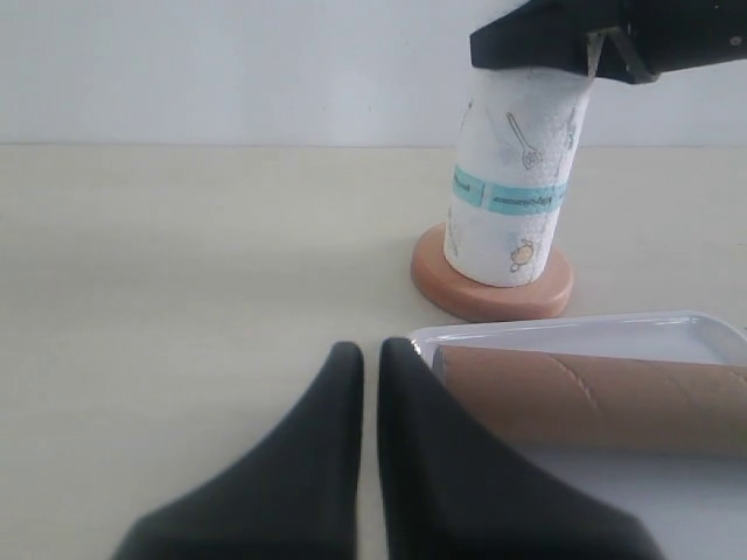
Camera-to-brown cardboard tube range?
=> 30.4 cm
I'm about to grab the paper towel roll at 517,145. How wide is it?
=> 7.5 cm
